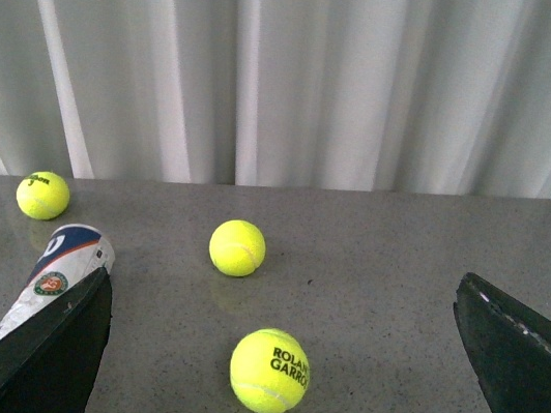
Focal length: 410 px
What would you say the width of the tennis ball located at column 236, row 241 is in cm?
=> 7 cm
Tell me the distance from the viewpoint to the tennis ball located at column 236, row 241. Answer in cm.
=> 48 cm
